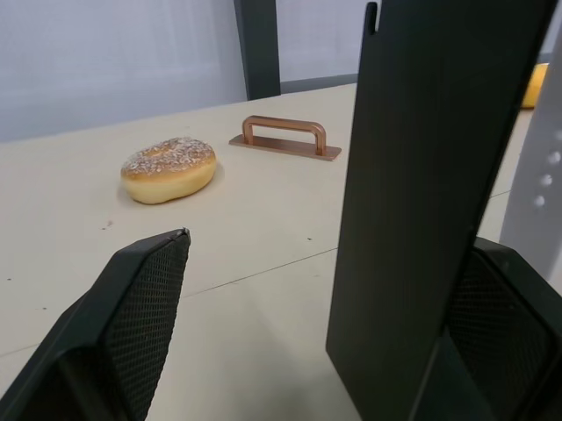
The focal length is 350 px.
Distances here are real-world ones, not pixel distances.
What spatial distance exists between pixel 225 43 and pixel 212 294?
0.655m

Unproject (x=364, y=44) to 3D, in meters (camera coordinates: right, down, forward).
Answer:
(0.024, -0.045, 0.094)

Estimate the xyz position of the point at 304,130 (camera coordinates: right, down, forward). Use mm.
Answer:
(28, -86, 379)

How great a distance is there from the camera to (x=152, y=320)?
7.3cm

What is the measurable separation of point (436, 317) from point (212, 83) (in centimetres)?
76.1

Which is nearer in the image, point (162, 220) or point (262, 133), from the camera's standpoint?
point (162, 220)

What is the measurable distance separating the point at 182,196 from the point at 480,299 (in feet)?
0.937

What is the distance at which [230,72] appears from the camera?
759 millimetres

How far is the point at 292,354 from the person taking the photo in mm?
176

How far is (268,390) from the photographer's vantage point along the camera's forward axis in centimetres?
15.9

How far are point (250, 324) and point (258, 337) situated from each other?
0.42 inches

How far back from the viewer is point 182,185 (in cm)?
31.7

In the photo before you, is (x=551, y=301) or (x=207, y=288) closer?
(x=551, y=301)

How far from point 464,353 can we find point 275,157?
32.7 centimetres

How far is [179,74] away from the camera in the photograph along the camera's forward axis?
726 millimetres

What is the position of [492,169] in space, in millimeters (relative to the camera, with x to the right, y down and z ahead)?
(42, -8, 68)

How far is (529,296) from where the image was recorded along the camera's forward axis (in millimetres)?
62

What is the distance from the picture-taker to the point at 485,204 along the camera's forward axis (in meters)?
0.071

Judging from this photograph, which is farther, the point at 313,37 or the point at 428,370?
the point at 313,37

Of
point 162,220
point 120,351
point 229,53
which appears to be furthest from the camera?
point 229,53

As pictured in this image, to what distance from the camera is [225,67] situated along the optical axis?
75.0 centimetres

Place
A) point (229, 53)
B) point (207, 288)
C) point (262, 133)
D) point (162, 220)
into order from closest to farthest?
1. point (207, 288)
2. point (162, 220)
3. point (262, 133)
4. point (229, 53)

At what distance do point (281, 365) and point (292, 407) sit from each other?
0.072 ft
